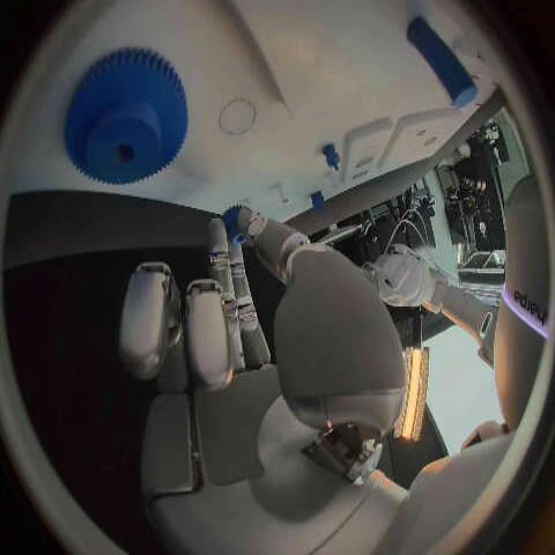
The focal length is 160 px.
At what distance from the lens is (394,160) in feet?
0.59

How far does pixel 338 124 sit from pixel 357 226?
151.8 cm

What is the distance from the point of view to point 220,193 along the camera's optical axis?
0.15 m

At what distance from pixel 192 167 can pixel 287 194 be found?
0.15 m

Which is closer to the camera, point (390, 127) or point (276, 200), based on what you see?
point (390, 127)

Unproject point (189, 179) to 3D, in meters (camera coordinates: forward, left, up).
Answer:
(0.112, 0.070, 0.066)

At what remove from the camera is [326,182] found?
218 mm

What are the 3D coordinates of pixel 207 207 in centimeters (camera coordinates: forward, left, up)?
(16.6, 7.5, 6.5)

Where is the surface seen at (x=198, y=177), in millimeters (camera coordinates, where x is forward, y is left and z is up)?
(115, 63, 69)

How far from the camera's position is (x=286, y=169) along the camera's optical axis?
0.16 meters

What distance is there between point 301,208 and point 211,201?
19.6 cm

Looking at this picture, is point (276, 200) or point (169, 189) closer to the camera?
point (169, 189)

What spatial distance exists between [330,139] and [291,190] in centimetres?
9.0

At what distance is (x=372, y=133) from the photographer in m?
0.12

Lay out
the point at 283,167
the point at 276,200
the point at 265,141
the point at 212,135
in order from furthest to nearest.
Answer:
the point at 276,200 → the point at 283,167 → the point at 265,141 → the point at 212,135

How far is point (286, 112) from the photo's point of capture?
8.5 cm

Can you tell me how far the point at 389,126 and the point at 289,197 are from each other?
0.517 ft

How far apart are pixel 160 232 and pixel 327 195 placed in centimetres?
28.8

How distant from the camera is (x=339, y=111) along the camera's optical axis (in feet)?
0.30

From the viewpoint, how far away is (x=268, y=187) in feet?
0.60

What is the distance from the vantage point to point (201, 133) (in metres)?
0.08

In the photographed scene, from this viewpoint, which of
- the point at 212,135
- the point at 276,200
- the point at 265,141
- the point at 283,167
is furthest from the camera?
the point at 276,200
